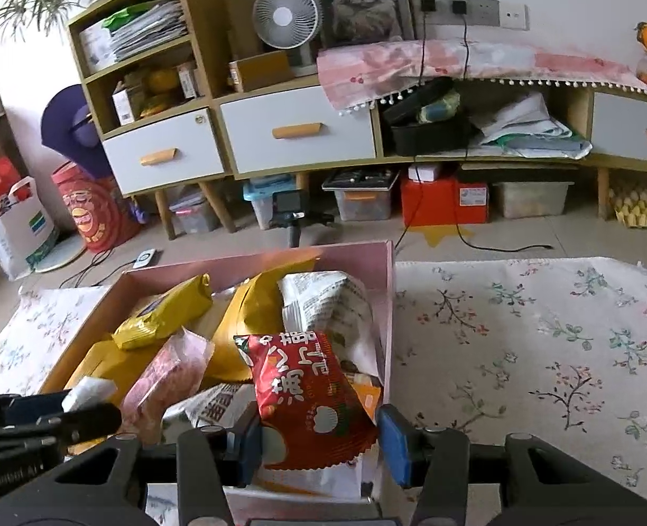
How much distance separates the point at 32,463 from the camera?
0.105 meters

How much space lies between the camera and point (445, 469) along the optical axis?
7.0 centimetres

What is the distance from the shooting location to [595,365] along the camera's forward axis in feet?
0.702

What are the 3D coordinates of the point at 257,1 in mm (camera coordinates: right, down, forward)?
(-168, -686, 847)

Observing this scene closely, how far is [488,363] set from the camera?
23.6 cm

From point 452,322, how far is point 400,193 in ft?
2.719

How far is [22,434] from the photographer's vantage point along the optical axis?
0.121 m

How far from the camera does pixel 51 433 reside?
0.133m

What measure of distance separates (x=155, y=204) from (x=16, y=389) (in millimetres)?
958

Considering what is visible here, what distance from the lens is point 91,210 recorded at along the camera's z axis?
1.192 m

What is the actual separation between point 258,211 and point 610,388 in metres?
1.006

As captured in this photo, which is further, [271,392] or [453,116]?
[453,116]

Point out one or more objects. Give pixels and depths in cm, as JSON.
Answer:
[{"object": "floral cloth", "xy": [562, 368], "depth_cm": 22.0}, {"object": "stand", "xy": [289, 212], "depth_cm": 94.7}, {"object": "red snack pack", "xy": [308, 394], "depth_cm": 12.2}]

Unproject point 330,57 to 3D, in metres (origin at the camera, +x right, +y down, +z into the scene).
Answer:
(0.015, -0.500, 0.861)

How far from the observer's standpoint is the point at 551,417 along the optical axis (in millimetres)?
192

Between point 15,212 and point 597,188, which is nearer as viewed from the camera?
point 597,188

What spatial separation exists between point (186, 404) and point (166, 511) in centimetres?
7.3

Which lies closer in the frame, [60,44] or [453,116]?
[453,116]
